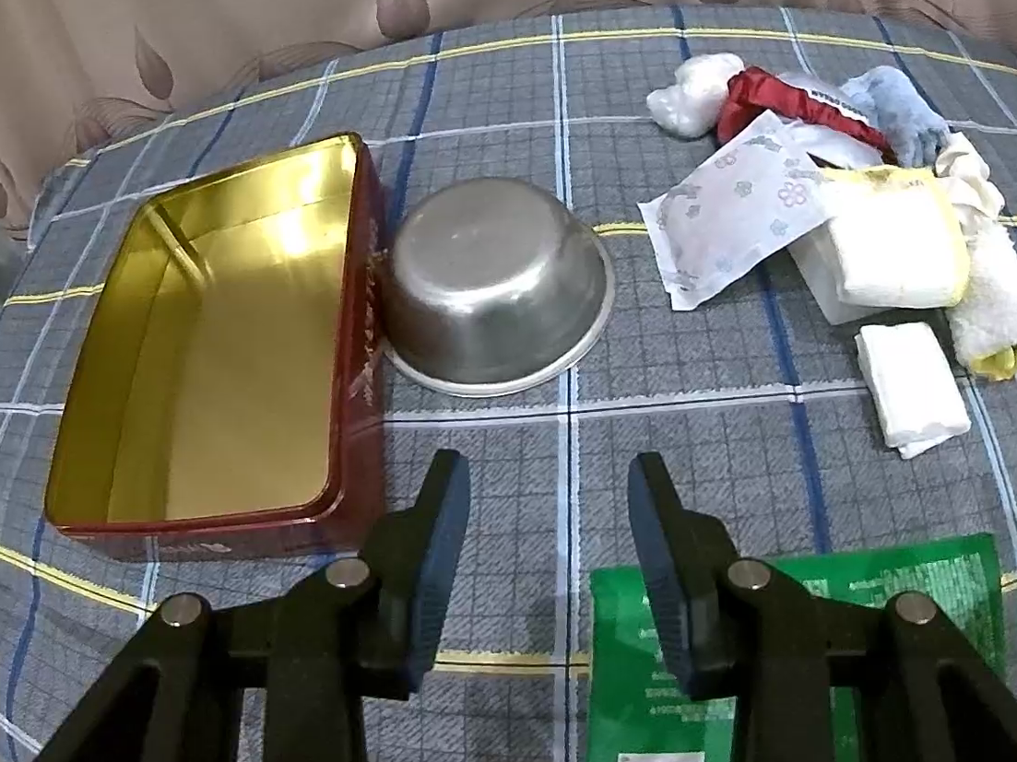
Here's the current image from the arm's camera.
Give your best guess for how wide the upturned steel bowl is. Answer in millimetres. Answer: 117 millimeters
